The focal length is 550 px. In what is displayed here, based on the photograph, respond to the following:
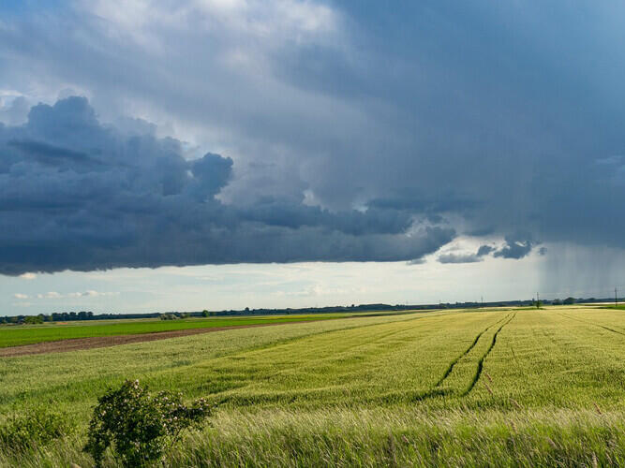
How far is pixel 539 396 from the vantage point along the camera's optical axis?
662 inches

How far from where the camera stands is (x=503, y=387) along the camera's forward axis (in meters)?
19.3

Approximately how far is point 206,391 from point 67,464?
47.0 ft

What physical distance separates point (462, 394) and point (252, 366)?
16.3 meters

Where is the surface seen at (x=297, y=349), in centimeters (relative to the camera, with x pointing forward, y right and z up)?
(4306, -95, -892)

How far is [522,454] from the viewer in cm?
803

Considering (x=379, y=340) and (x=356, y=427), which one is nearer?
(x=356, y=427)

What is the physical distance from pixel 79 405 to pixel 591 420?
62.9ft

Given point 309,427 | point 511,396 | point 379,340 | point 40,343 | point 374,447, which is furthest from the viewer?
point 40,343

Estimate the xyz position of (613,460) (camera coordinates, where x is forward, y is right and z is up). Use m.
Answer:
(7.46, 4.37, -3.33)

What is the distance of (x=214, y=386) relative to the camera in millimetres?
25865

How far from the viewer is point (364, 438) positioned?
9.77 metres

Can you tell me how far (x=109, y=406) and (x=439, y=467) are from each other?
552 cm

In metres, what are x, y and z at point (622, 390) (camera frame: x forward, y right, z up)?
(17.08, 10.34, -5.28)

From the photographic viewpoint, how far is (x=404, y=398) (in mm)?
18600

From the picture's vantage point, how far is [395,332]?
60.7 m

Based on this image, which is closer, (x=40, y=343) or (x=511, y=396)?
(x=511, y=396)

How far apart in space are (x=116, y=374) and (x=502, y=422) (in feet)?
87.0

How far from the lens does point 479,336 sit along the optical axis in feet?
158

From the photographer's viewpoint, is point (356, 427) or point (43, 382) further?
point (43, 382)

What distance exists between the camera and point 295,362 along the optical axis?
33.1m

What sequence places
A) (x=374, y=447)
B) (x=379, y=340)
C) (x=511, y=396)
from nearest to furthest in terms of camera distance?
(x=374, y=447) → (x=511, y=396) → (x=379, y=340)

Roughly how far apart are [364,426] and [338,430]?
1.76 ft
